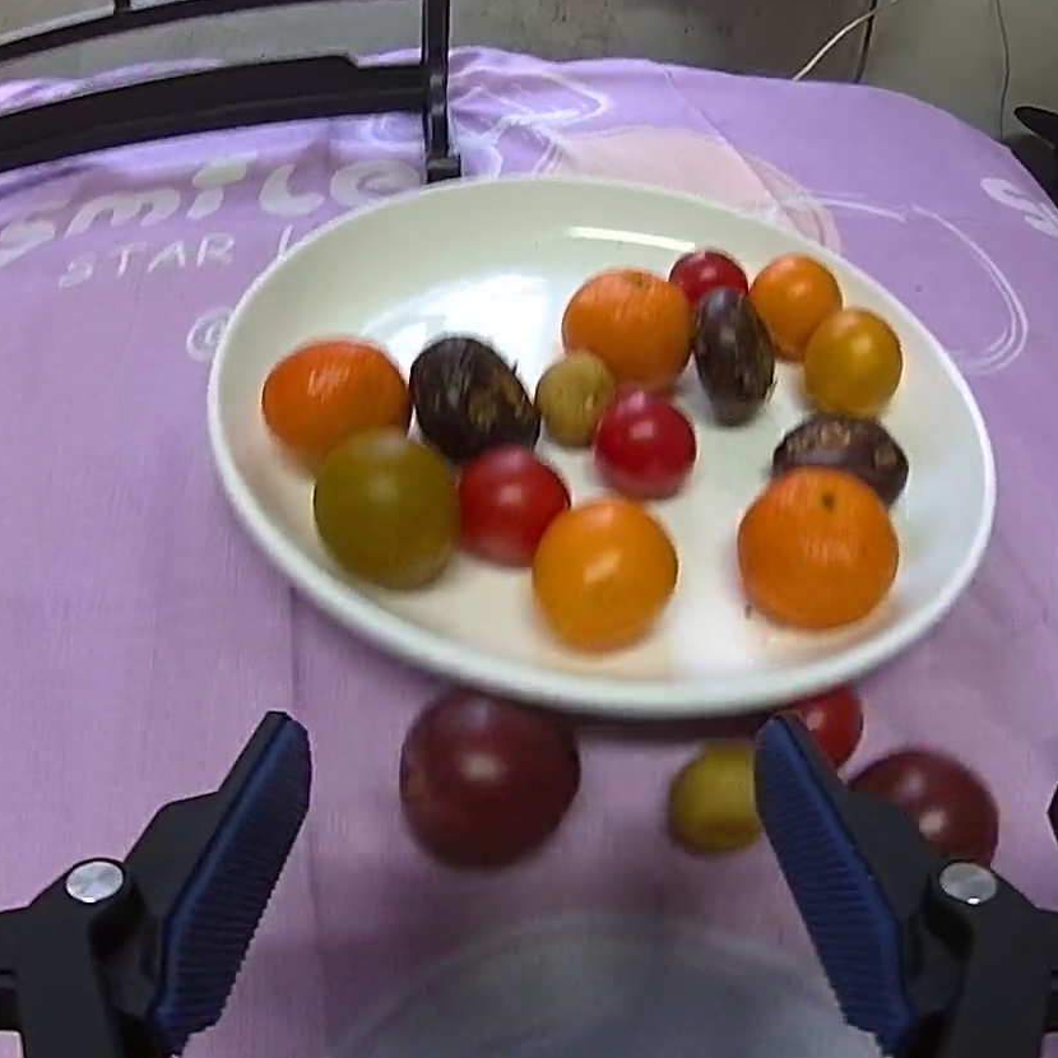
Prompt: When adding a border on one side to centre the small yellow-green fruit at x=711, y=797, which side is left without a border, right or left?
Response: left

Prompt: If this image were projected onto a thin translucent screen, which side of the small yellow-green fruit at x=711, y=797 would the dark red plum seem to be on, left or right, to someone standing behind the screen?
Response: right

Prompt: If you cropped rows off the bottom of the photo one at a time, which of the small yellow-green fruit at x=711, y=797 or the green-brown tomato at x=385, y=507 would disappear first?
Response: the small yellow-green fruit

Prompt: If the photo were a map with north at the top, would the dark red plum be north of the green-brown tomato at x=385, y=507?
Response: no

